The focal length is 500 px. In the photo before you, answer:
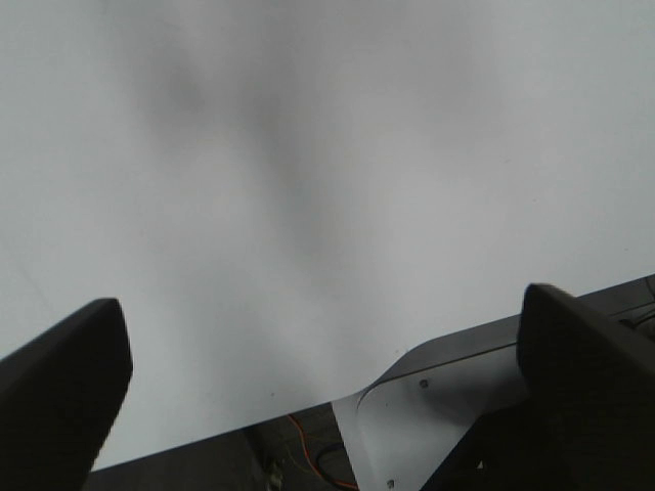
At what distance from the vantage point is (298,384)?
0.29 m

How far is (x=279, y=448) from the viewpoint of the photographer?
106.3cm

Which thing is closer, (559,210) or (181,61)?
(181,61)

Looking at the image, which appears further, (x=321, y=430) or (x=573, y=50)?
(x=321, y=430)

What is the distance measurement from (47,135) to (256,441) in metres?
0.96

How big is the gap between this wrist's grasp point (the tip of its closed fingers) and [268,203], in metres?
0.14

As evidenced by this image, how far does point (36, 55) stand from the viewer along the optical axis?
21.1cm

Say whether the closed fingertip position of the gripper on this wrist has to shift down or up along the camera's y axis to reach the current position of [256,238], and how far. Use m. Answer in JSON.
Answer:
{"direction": "up", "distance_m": 0.024}

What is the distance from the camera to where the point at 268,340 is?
278mm

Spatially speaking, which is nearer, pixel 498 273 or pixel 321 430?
pixel 498 273

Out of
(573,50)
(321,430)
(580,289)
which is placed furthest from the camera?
(321,430)

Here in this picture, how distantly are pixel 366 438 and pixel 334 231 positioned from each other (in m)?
0.38

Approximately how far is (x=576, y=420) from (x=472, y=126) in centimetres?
17.0

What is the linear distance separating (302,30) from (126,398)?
0.21m

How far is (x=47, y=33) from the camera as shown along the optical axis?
0.686ft

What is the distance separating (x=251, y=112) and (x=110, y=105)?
2.39 inches

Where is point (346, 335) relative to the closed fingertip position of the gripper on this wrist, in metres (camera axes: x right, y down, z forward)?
(0.012, 0.031, 0.163)

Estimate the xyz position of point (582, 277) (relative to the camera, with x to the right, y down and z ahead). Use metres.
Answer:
(0.146, 0.031, 0.290)

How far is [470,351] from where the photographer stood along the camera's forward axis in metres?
0.53

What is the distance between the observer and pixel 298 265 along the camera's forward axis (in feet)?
0.86

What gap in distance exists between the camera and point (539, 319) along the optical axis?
114 mm

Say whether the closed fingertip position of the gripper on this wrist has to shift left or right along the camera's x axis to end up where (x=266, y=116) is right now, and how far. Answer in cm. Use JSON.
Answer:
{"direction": "left", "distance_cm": 2.7}

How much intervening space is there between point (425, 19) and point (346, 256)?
11.9 cm

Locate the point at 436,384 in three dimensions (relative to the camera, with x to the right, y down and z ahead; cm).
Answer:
(11.7, 17.0, 53.5)

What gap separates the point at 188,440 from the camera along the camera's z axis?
29.8cm

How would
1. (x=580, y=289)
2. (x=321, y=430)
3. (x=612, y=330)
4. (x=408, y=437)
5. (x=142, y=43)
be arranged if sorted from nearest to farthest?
1. (x=612, y=330)
2. (x=142, y=43)
3. (x=580, y=289)
4. (x=408, y=437)
5. (x=321, y=430)

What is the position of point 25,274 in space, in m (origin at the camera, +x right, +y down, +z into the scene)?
(-0.145, 0.025, 0.246)
